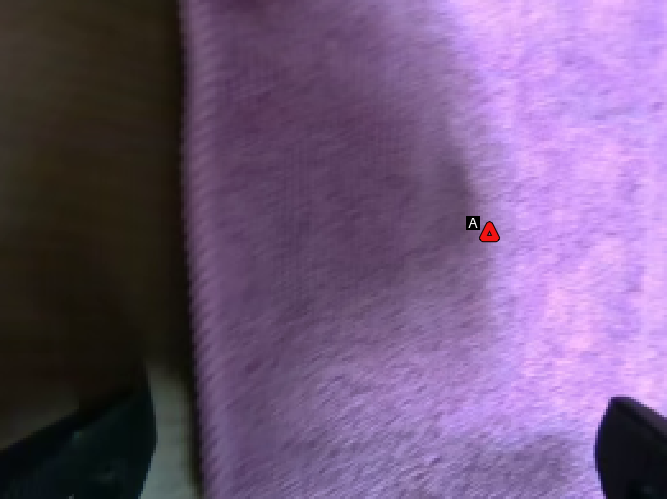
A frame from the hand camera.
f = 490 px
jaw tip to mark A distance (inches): 3
